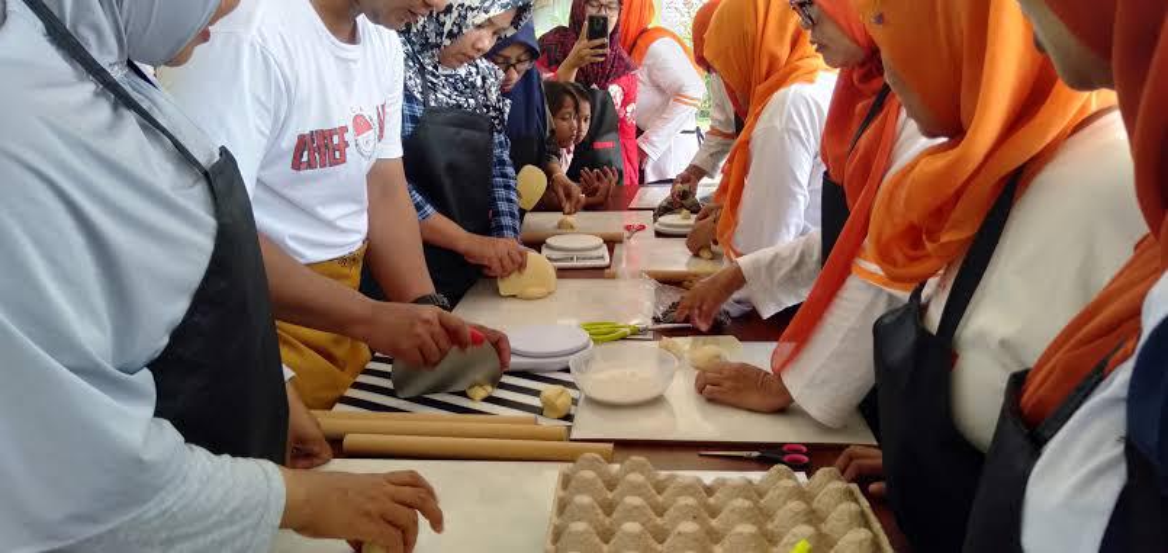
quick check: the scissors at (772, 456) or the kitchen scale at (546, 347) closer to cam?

The scissors

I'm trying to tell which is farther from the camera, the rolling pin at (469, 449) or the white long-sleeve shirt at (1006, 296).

The rolling pin

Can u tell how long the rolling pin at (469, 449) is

1.3 feet

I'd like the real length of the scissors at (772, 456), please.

0.6 feet

